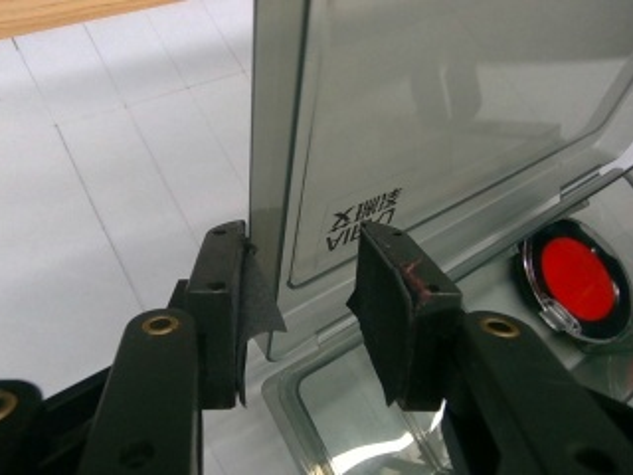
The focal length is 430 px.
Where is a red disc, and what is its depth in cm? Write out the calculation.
Pixel: (576, 276)
Endpoints: (546, 247), (610, 312)
Span in the image = √((610 − 546)² + (312 − 247)²) = 91 px
Actual span ≈ 3.9 cm
Distance from the camera = focal length × actual span ÷ span in the image = 430 × 3.9 ÷ 91 = 18.4 cm
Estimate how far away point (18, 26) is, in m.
0.197
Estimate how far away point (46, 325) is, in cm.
15.2
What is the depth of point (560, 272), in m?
0.195
